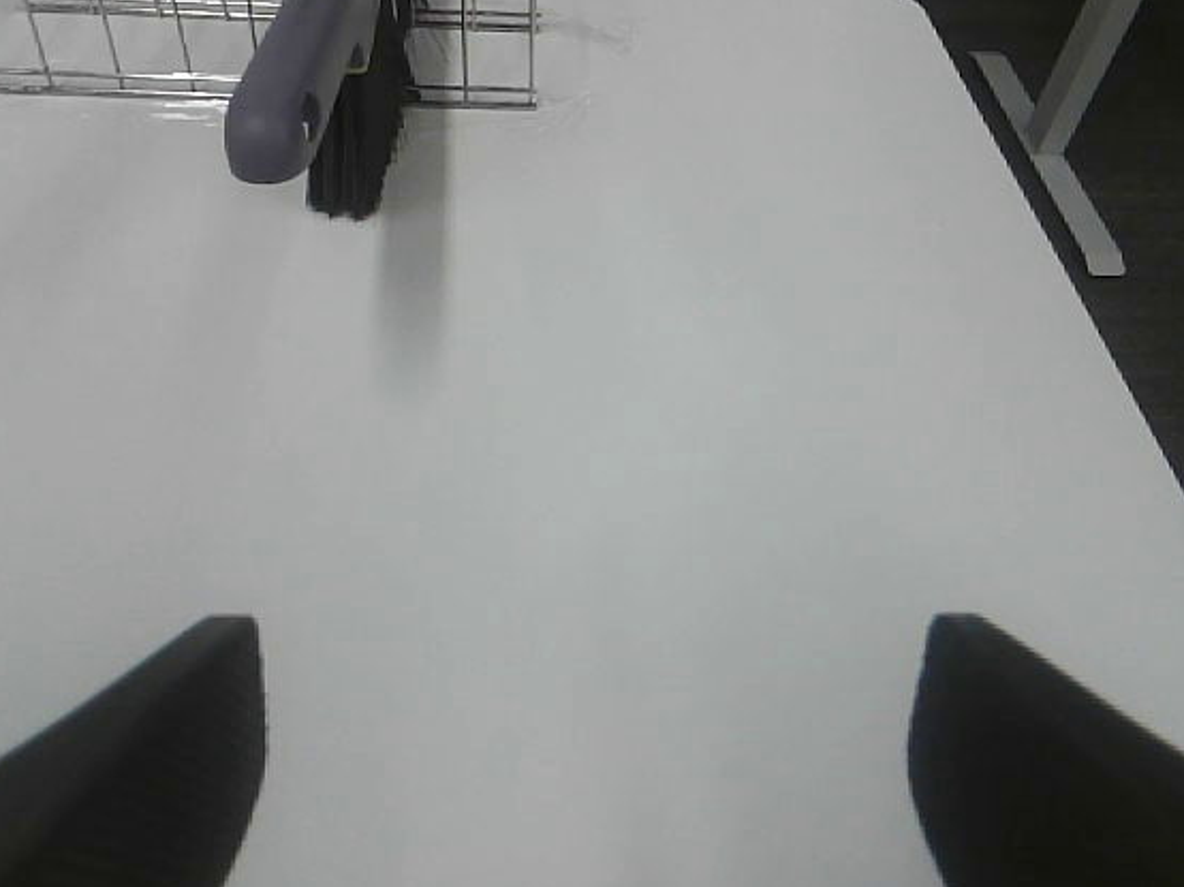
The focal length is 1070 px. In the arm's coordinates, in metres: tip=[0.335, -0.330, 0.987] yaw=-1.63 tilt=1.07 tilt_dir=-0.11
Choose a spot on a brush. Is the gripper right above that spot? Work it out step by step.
Brush: pixel (323, 69)
Going straight down, the gripper lands: below the image
Gap right in the image ≈ -0.080 m
Gap up in the image ≈ 0.286 m
Image right, in the arm's axes = (cos(yaw), sin(yaw)) = (cos(-1.63), sin(-1.63)) = (-0.059, -0.998)
Image up, in the arm's axes = (-sin(yaw), cos(yaw)) = (0.998, -0.059)
Move = gap right × image right + gap up × image up = -0.080 × (-0.059, -0.998) + 0.286 × (0.998, -0.059) = (0.290, 0.063) m
New position = tip + move = (0.335, -0.330) + (0.290, 0.063) = (0.625, -0.267) m
Length of the move = √(0.290² + 0.063²) = 0.297 m
Lined up (within 0.02 m)? 0.297 ≥ 0.02, so no
